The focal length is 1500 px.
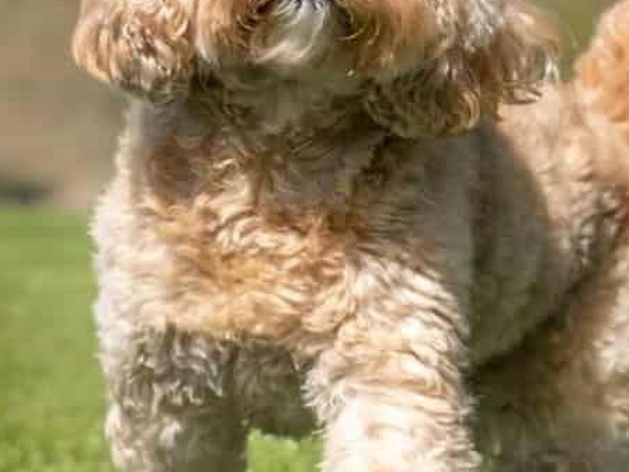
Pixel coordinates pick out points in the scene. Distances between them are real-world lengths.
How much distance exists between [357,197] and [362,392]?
0.42 metres

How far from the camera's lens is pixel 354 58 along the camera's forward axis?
10.1 feet

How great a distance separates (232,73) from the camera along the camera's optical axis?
3.20 meters

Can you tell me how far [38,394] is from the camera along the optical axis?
24.4 feet

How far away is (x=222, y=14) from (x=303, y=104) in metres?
0.29

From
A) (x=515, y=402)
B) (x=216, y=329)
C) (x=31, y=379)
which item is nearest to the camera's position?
(x=216, y=329)

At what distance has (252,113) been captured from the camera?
10.7 feet

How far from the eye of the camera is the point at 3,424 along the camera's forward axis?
21.0 ft

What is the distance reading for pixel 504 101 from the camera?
10.9 feet

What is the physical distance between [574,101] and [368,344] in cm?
133

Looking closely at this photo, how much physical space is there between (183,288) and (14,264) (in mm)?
14011

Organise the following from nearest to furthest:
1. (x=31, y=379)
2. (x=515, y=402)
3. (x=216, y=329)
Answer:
(x=216, y=329) < (x=515, y=402) < (x=31, y=379)

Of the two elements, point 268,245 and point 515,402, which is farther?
point 515,402

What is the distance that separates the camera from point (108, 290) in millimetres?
3346

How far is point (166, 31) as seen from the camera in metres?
3.15

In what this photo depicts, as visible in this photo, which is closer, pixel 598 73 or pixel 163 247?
pixel 163 247

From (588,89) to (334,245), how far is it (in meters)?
1.59

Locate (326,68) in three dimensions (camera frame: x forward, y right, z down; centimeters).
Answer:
(310, 2, -35)

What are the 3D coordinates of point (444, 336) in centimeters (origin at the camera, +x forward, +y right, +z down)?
(315, 27, 21)

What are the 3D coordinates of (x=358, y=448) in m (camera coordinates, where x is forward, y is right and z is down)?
(3.06, 0.09, 0.43)

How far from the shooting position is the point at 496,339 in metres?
3.69

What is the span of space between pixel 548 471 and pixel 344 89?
1.27m

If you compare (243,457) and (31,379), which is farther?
(31,379)
